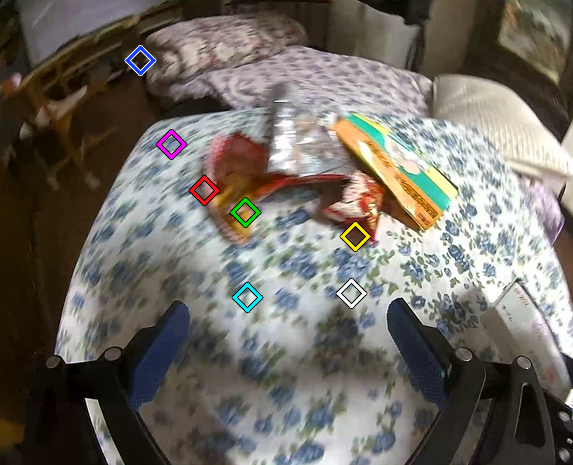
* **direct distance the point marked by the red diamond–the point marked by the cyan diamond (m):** 0.101
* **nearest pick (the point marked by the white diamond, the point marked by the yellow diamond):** point marked by the white diamond
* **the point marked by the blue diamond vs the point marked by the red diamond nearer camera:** point marked by the red diamond
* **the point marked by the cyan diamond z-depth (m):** 0.145
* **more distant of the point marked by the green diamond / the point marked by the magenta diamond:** point marked by the magenta diamond
